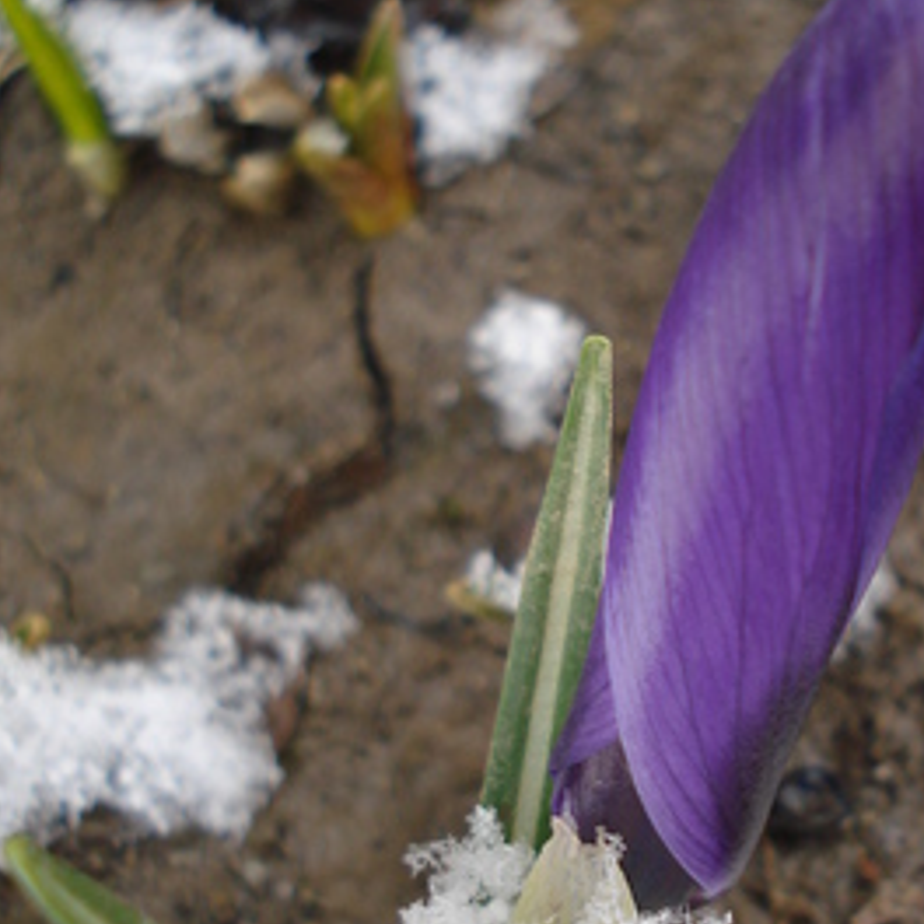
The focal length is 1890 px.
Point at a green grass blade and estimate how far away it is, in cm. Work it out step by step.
Position in the image: (554, 607)
Edge pixels: (512, 838), (603, 341)
Size in pixels = sqrt((603 - 512)**2 + (838 - 341)**2) = 505 px
Real size ~ 2.7 cm
Depth = focal length * real size / size in pixels = 1890 * 2.7 / 505 = 10.1 cm
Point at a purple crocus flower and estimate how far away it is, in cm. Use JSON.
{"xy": [778, 425], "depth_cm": 7.8}
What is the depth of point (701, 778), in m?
0.090
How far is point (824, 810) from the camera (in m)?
0.121
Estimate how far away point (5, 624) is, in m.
0.125
